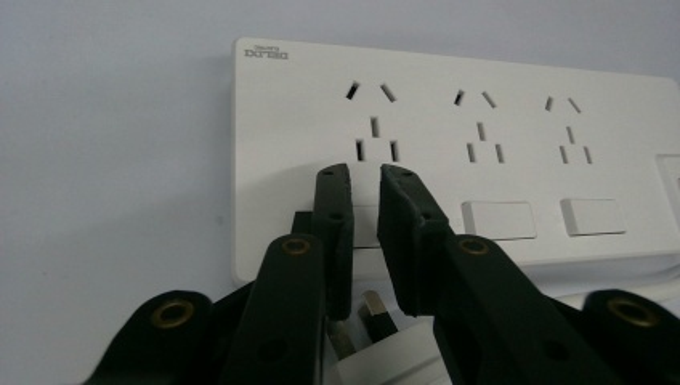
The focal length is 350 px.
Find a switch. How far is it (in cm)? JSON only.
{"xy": [594, 218], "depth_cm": 13.4}
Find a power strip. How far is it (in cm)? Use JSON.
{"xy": [539, 146], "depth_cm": 14.0}
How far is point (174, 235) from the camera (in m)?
0.121
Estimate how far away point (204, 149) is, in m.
0.132
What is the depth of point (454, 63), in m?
0.142
